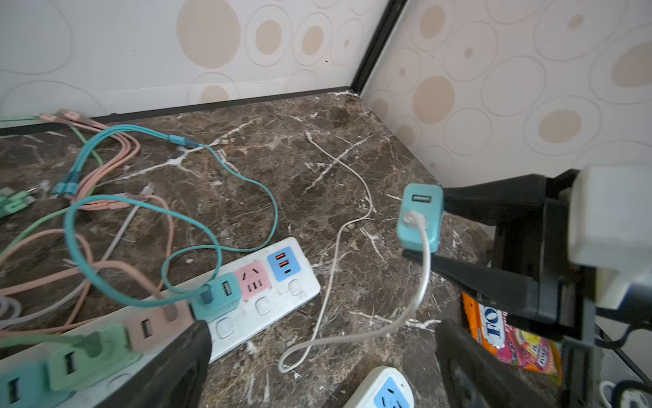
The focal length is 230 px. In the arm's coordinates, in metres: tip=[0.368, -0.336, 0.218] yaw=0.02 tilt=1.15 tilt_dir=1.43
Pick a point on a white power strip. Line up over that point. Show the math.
White power strip: pixel (268, 305)
Spot straight below the gripper: (255, 372)
Gap right in the picture: about 0.001 m
Gap up in the picture: about 0.057 m
Picture right, in the arm's axes = (cos(yaw), sin(yaw)) = (cos(0.02), sin(0.02)) = (1.000, 0.020)
Picture up, in the arm's axes = (-sin(yaw), cos(yaw)) = (-0.020, 1.000)
Move = gap right * picture right + gap up * picture up = 0.001 * (1.000, 0.020) + 0.057 * (-0.020, 1.000) = (0.000, 0.057) m
Goal = tip + move = (0.368, -0.336) + (0.000, 0.057) = (0.368, -0.279) m
Distance to move = sqrt(0.000^2 + 0.057^2) = 0.057 m
Lined up already (within 0.02 m)? 0.057 >= 0.02, so no
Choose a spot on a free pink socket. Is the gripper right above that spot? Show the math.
Free pink socket: pixel (252, 275)
Spot straight below the gripper: (255, 372)
Gap right in the picture: about -0.021 m
Gap up in the picture: about 0.085 m
Picture right, in the arm's axes = (cos(yaw), sin(yaw)) = (cos(0.02), sin(0.02)) = (1.000, 0.020)
Picture up, in the arm's axes = (-sin(yaw), cos(yaw)) = (-0.020, 1.000)
Move = gap right * picture right + gap up * picture up = -0.021 * (1.000, 0.020) + 0.085 * (-0.020, 1.000) = (-0.023, 0.085) m
Goal = tip + move = (0.368, -0.336) + (-0.023, 0.085) = (0.345, -0.251) m
Distance to move = sqrt((-0.023)^2 + 0.085^2) = 0.088 m
Lined up (within 0.02 m)? 0.088 >= 0.02, so no
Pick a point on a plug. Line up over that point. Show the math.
Plug: pixel (218, 301)
Spot straight below the gripper: (255, 372)
Gap right in the picture: about -0.049 m
Gap up in the picture: about 0.044 m
Picture right, in the arm's axes = (cos(yaw), sin(yaw)) = (cos(0.02), sin(0.02)) = (1.000, 0.020)
Picture up, in the arm's axes = (-sin(yaw), cos(yaw)) = (-0.020, 1.000)
Move = gap right * picture right + gap up * picture up = -0.049 * (1.000, 0.020) + 0.044 * (-0.020, 1.000) = (-0.050, 0.043) m
Goal = tip + move = (0.368, -0.336) + (-0.050, 0.043) = (0.318, -0.293) m
Distance to move = sqrt((-0.050)^2 + 0.043^2) = 0.066 m
Lined up already (within 0.02 m)? 0.066 >= 0.02, so no
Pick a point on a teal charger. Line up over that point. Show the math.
Teal charger: pixel (422, 196)
Spot straight below the gripper: (255, 372)
Gap right in the picture: about 0.073 m
Gap up in the picture: about 0.084 m
Picture right, in the arm's axes = (cos(yaw), sin(yaw)) = (cos(0.02), sin(0.02)) = (1.000, 0.020)
Picture up, in the arm's axes = (-sin(yaw), cos(yaw)) = (-0.020, 1.000)
Move = gap right * picture right + gap up * picture up = 0.073 * (1.000, 0.020) + 0.084 * (-0.020, 1.000) = (0.071, 0.085) m
Goal = tip + move = (0.368, -0.336) + (0.071, 0.085) = (0.439, -0.251) m
Distance to move = sqrt(0.071^2 + 0.085^2) = 0.111 m
Lined up already (within 0.02 m)? 0.111 >= 0.02, so no
